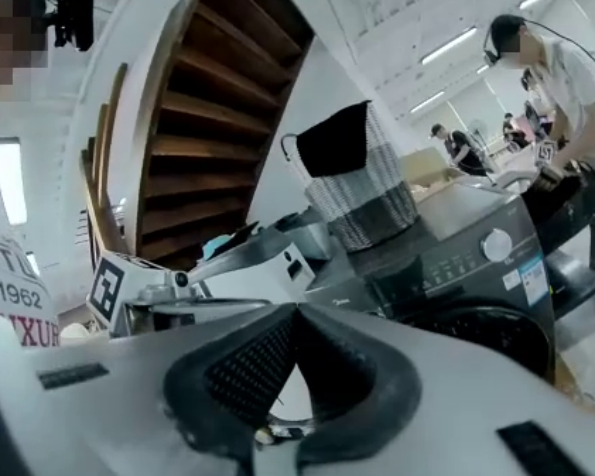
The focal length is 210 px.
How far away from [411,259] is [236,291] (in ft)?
2.131

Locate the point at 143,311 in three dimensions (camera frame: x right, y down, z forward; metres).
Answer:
(-0.135, 0.070, 0.168)

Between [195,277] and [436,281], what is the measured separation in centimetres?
87.7

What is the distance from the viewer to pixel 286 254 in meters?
1.003

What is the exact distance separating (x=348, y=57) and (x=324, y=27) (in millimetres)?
697

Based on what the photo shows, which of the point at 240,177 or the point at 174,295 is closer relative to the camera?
the point at 174,295

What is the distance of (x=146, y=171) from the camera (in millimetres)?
1028

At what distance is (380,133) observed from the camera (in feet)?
1.896

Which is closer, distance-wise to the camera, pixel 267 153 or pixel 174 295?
pixel 174 295

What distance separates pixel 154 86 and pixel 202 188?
815 mm

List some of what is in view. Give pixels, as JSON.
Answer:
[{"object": "door", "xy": [492, 329]}]

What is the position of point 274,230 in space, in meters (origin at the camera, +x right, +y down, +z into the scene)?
(-0.114, -0.034, 1.078)

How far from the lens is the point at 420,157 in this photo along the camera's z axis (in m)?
1.476

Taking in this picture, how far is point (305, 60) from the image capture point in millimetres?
1533

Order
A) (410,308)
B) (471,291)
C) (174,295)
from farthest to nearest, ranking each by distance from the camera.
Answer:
1. (410,308)
2. (471,291)
3. (174,295)

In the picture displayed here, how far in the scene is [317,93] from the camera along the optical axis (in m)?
1.617

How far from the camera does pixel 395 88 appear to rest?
319.8 centimetres

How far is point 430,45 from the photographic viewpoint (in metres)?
2.224
